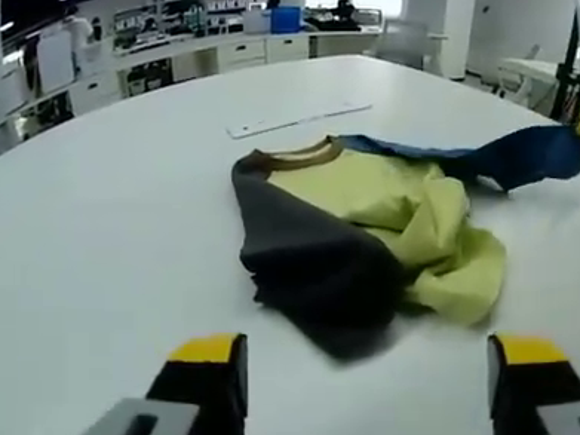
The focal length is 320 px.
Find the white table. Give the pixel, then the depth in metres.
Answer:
[98, 229], 0.345 metres

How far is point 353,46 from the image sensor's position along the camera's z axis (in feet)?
8.934

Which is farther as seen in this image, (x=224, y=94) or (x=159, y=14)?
(x=159, y=14)

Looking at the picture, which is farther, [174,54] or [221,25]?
[221,25]

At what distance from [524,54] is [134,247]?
5.194 m

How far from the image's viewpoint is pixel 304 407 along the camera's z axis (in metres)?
0.176

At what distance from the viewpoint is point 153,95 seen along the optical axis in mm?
853

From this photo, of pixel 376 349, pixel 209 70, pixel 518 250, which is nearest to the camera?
pixel 376 349

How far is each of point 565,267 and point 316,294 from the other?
256 millimetres

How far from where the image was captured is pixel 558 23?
8.201ft

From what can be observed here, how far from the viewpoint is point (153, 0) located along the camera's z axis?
494.0 cm

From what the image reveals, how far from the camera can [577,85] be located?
557 millimetres

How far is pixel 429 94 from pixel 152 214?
2.250ft

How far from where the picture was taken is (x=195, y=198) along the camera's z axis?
379 mm

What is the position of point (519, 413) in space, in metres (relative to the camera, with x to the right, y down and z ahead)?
(0.053, 0.051, 0.051)

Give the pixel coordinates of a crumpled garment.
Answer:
[365,229]

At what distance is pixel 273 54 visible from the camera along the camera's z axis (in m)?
2.248

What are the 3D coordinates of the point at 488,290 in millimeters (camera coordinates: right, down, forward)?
(151, 59, 203)

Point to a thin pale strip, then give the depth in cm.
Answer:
(298, 120), 55.8 cm

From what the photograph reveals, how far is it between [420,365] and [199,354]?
0.159 metres
